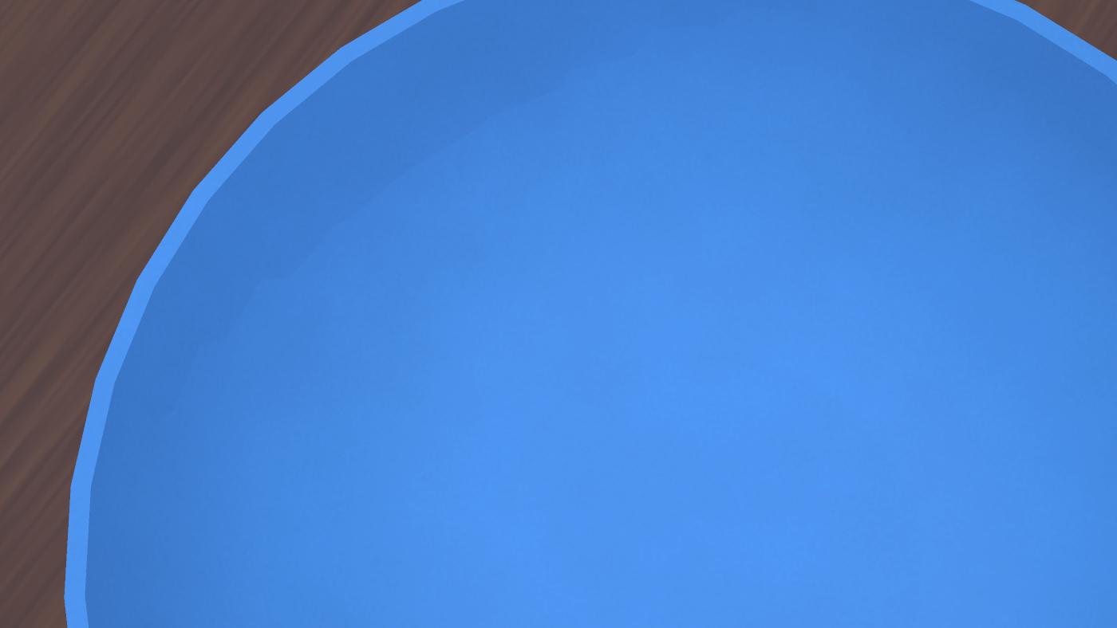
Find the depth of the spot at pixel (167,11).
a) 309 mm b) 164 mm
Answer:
a) 309 mm
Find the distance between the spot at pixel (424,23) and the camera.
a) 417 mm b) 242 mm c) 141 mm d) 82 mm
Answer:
b) 242 mm
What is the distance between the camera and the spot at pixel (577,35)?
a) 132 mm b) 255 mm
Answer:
b) 255 mm
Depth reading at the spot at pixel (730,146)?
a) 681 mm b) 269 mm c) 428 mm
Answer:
b) 269 mm
